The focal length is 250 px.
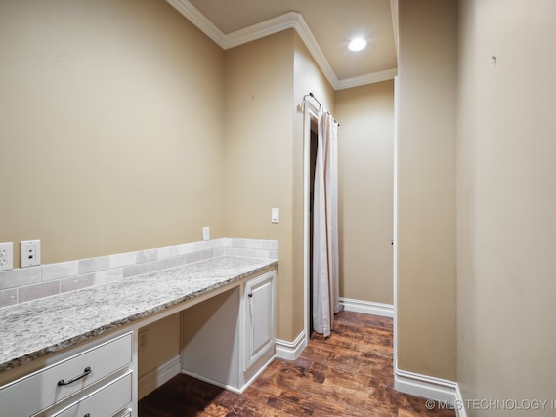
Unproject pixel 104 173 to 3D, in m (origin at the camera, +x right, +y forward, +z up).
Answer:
(-1.02, 1.52, 0.21)

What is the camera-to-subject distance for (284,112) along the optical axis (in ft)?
7.03

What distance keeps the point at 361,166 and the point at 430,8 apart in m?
1.71

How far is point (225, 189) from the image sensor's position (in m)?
2.43

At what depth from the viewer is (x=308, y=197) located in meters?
2.40

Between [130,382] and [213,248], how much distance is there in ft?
4.13

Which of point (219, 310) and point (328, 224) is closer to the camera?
point (219, 310)

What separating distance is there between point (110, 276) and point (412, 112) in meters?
2.19

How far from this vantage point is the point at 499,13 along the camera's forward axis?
2.78ft

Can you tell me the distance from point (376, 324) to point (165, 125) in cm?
287

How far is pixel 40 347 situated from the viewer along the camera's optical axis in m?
0.82

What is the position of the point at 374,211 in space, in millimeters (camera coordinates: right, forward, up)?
(1207, 3040, -37)

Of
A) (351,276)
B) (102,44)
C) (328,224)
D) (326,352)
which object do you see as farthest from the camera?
(351,276)

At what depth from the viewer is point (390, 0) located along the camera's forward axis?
1.90 metres

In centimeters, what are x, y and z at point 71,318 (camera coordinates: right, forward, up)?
(-83, 106, -45)

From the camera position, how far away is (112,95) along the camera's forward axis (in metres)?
1.57

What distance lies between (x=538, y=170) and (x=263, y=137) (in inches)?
75.0

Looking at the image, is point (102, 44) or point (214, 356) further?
point (214, 356)

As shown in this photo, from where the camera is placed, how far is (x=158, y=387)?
1838 millimetres

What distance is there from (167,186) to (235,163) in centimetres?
70

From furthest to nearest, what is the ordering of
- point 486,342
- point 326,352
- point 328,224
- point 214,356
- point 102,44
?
point 328,224
point 326,352
point 214,356
point 102,44
point 486,342

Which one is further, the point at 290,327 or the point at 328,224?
the point at 328,224

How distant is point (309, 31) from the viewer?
231cm
